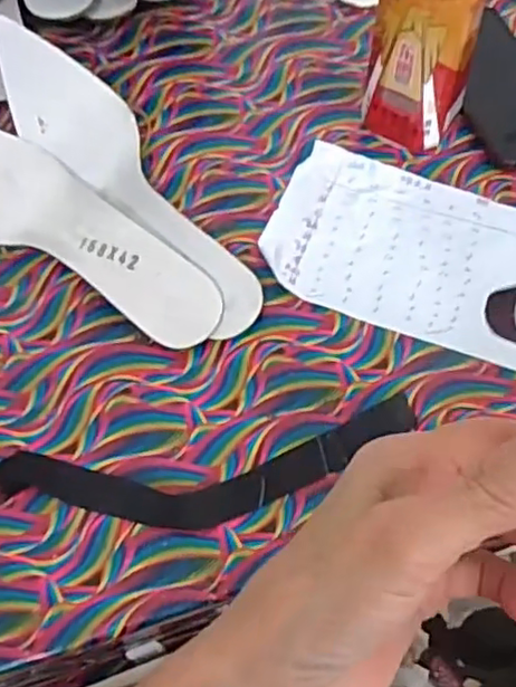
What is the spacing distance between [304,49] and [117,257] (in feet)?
0.859

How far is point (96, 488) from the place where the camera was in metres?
0.415

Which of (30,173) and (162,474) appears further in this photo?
(30,173)

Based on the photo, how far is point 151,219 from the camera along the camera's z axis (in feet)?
1.608

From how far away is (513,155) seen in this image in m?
0.526

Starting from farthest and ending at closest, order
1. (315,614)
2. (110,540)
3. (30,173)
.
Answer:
(30,173), (110,540), (315,614)

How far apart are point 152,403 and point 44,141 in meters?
0.211

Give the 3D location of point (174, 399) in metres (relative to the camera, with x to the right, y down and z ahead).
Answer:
(-0.052, 0.036, 0.447)

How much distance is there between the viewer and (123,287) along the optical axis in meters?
0.468

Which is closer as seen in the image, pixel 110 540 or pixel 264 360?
pixel 110 540

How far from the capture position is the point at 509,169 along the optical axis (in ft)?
1.722

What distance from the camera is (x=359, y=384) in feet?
1.463

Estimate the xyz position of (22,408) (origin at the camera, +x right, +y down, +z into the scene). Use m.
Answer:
(-0.145, 0.041, 0.448)

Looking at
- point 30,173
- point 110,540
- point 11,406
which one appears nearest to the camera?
point 110,540

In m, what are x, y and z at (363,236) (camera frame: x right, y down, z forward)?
(0.076, -0.075, 0.499)

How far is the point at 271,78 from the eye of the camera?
1.919 feet

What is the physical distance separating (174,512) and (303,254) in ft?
0.651

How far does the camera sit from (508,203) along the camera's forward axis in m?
0.513

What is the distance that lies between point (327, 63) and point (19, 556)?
17.47 inches

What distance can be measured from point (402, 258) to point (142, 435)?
215mm

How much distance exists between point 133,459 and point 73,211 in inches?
7.12

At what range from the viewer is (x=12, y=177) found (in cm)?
50.5

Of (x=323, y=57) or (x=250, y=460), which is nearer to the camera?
(x=250, y=460)
